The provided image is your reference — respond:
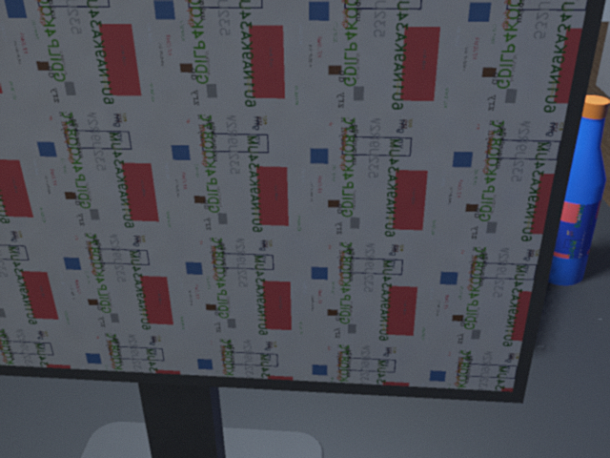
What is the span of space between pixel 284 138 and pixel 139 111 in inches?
3.32

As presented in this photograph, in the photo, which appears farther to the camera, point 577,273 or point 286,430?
point 577,273

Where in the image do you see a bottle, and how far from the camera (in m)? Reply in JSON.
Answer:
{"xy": [581, 197], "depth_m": 0.781}

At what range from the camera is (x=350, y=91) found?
1.212 ft

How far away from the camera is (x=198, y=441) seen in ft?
1.756

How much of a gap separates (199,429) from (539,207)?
12.13 inches

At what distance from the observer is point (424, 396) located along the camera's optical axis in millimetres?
478

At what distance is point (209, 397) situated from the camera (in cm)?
51.0

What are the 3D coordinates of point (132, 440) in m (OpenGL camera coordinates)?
(-0.160, -0.195, -0.624)

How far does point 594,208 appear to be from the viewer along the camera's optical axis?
0.792m

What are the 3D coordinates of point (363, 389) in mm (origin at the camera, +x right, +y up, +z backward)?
(42, -114, -480)

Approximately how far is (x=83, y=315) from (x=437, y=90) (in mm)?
281

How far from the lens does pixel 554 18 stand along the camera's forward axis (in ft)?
1.119

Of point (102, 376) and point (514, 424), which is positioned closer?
point (102, 376)

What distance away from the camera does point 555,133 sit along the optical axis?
0.371 meters

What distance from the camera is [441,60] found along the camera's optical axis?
357 mm

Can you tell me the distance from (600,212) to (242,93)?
0.789 metres

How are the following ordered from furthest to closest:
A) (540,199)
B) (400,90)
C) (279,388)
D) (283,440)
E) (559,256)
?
(559,256)
(283,440)
(279,388)
(540,199)
(400,90)
